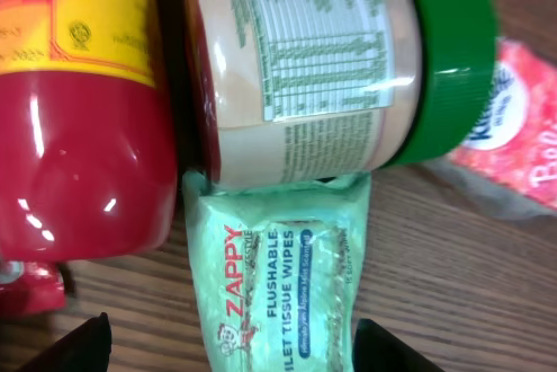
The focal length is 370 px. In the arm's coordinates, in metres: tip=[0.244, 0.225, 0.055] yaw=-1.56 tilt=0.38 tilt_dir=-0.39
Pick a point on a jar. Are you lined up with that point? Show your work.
Jar: at (343, 82)
Spot straight below the gripper: (214, 285)
Gap right in the picture ≈ 0.030 m
Gap up in the picture ≈ 0.066 m
Picture right, in the arm's axes = (cos(yaw), sin(yaw)) = (cos(-1.56), sin(-1.56)) = (0.011, -1.000)
Picture up, in the arm's axes = (-sin(yaw), cos(yaw)) = (1.000, 0.011)
Move = gap right · picture right + gap up · picture up = 0.030 · (0.011, -1.000) + 0.066 · (1.000, 0.011) = (0.066, -0.029) m
Target = tip + move = (0.244, 0.225) + (0.066, -0.029) = (0.310, 0.196) m
Length of the move = √(0.066² + (-0.029)²) = 0.072 m
Lined up (within 0.02 m)? 0.072 ≥ 0.02, so no
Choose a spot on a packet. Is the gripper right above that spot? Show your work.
Packet: at (276, 237)
Spot straight below the gripper: (214, 285)
Gap right in the picture ≈ 0.021 m
Gap up in the picture ≈ 0.019 m
Picture right, in the arm's axes = (cos(yaw), sin(yaw)) = (cos(-1.56), sin(-1.56)) = (0.011, -1.000)
Picture up, in the arm's axes = (-sin(yaw), cos(yaw)) = (1.000, 0.011)
Move = gap right · picture right + gap up · picture up = 0.021 · (0.011, -1.000) + 0.019 · (1.000, 0.011) = (0.019, -0.021) m
Target = tip + move = (0.244, 0.225) + (0.019, -0.021) = (0.263, 0.204) m
Length of the move = √(0.019² + (-0.021)²) = 0.028 m
Lined up (within 0.02 m)? 0.028 ≥ 0.02, so no
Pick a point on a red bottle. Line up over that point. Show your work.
Red bottle: at (73, 170)
Spot straight below the gripper: (214, 285)
Gap right in the picture ≈ -0.042 m
Gap up in the picture ≈ 0.042 m
Picture right, in the arm's axes = (cos(yaw), sin(yaw)) = (cos(-1.56), sin(-1.56)) = (0.011, -1.000)
Picture up, in the arm's axes = (-sin(yaw), cos(yaw)) = (1.000, 0.011)
Move = gap right · picture right + gap up · picture up = -0.042 · (0.011, -1.000) + 0.042 · (1.000, 0.011) = (0.042, 0.042) m
Target = tip + move = (0.244, 0.225) + (0.042, 0.042) = (0.286, 0.267) m
Length of the move = √(0.042² + 0.042²) = 0.059 m
Lined up before moving (within 0.02 m)? 0.059 ≥ 0.02, so no
